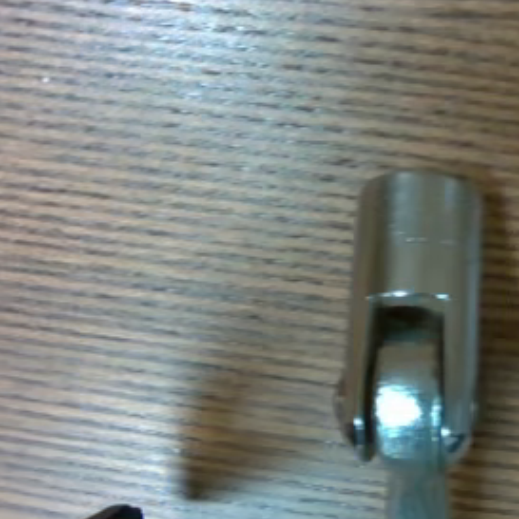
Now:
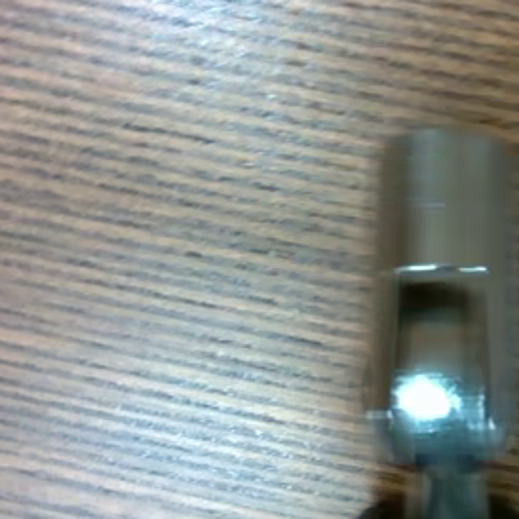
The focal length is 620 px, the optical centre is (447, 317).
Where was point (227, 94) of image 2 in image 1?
[116, 155]
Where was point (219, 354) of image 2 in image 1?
[135, 382]
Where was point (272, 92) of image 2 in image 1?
[155, 151]
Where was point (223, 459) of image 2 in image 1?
[149, 477]
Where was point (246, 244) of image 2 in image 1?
[147, 283]
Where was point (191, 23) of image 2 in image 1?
[79, 98]
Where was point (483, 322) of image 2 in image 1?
moved
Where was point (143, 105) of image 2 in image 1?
[47, 170]
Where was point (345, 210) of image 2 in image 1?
[228, 248]
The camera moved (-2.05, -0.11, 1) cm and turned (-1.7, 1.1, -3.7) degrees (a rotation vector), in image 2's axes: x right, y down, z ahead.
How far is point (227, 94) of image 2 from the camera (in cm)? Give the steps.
Same point in image 1: (116, 155)
Lens distortion: small
Without the rotation = (116, 155) rotated by (1.7, -1.1, 3.7) degrees = (110, 111)
Disparity in x = 110 - 227 = -117 px
Pixels from centre = 110 - 447 = -337 px
Depth = (focal length * move right - pixels from centre * move ahead) / disparity = (620 * (-2.05) - (-337) * 1) / (-117) = (-1271 - (-337)) / (-117) = -934 / (-117) = 8.0 cm
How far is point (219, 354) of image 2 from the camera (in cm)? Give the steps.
Same point in image 1: (135, 382)
Lens distortion: small
Without the rotation = (135, 382) rotated by (1.7, -1.1, 3.7) degrees = (118, 343)
Disparity in x = 118 - 219 = -101 px
Pixels from centre = 118 - 447 = -329 px
Depth = (focal length * move right - pixels from centre * move ahead) / disparity = (620 * (-2.05) - (-329) * 1) / (-101) = (-1271 - (-329)) / (-101) = -942 / (-101) = 9.3 cm
